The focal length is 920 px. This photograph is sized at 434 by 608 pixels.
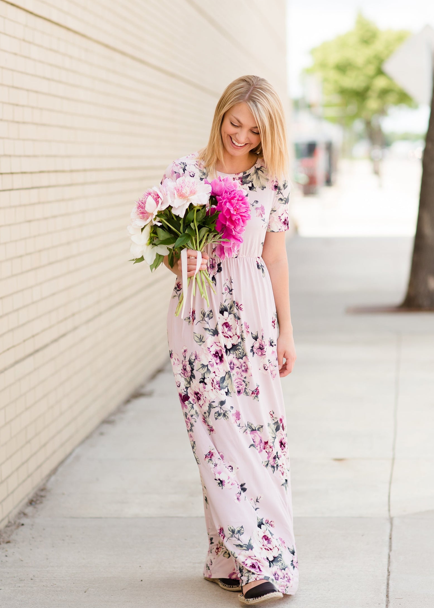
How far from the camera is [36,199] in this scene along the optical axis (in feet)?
15.3

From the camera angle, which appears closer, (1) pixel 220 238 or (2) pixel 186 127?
(1) pixel 220 238

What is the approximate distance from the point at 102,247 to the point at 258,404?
9.11ft

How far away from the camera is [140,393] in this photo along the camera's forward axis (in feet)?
22.5

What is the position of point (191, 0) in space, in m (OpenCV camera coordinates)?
(-0.25, -2.95, 8.89)

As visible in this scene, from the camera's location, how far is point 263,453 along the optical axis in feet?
11.5

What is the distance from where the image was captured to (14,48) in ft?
14.1

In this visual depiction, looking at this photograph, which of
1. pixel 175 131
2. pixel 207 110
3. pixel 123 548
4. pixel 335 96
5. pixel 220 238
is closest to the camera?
pixel 220 238

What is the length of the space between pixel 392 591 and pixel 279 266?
4.32 feet

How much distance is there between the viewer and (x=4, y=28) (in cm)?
416

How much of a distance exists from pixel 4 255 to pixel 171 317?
3.57 feet

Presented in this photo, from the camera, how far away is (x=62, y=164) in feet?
16.7

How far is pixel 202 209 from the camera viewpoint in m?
3.25

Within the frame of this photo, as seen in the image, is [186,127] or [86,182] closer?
[86,182]

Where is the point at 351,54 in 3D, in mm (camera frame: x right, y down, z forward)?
(9394, -17467, 63886)

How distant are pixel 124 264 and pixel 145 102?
1.44 meters

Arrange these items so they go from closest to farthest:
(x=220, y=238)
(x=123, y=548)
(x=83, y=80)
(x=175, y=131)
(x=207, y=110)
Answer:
(x=220, y=238) → (x=123, y=548) → (x=83, y=80) → (x=175, y=131) → (x=207, y=110)

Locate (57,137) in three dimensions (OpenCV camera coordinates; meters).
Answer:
(-0.87, -0.91, 5.01)

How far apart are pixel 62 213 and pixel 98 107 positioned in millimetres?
1033

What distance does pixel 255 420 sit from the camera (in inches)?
138

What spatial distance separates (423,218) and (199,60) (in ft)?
9.91

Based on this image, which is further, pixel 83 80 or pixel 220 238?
pixel 83 80

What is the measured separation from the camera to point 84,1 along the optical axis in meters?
5.45
